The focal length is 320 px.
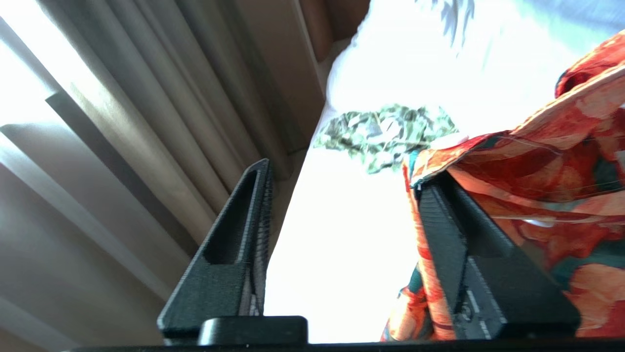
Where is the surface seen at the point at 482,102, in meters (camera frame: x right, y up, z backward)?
(0.448, 0.201, -0.820)

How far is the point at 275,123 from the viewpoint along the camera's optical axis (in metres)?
2.007

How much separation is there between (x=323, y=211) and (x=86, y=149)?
0.704 meters

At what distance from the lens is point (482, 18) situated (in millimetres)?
812

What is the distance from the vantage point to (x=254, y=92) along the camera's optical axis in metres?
1.818

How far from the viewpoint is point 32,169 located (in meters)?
0.768

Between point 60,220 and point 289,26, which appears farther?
point 289,26

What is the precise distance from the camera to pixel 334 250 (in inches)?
29.92

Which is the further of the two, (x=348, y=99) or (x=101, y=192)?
(x=348, y=99)

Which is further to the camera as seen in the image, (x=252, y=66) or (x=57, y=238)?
(x=252, y=66)

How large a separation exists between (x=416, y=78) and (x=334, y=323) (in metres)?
0.708

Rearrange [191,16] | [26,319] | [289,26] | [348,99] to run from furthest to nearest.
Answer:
[289,26], [191,16], [348,99], [26,319]

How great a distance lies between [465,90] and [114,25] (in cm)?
103.3

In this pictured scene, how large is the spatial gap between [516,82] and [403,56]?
0.312 metres

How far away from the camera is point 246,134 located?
1734mm

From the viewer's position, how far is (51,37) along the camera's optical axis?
2.491ft

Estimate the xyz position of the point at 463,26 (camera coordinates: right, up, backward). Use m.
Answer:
(0.404, 0.407, -0.829)

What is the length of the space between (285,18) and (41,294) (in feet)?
5.198

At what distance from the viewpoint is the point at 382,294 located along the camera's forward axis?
63.8 cm

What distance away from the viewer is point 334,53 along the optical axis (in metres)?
1.553

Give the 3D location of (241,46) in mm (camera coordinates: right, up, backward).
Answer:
(-386, 747, -1762)

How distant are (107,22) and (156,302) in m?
0.909

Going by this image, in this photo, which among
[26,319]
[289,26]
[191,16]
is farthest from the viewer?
[289,26]
